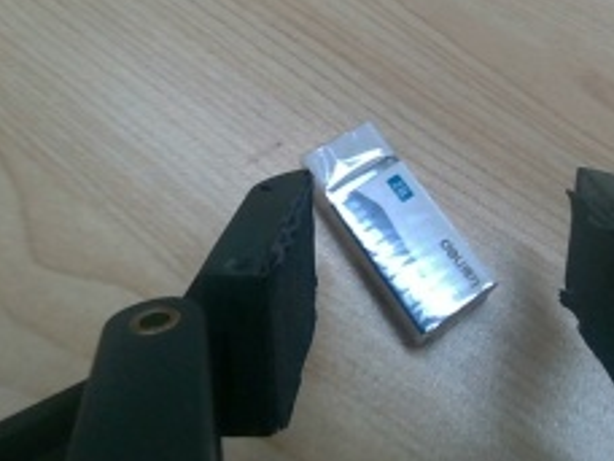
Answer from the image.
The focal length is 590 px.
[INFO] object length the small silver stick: 0.042 meters.
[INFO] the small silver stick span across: 0.017 meters.
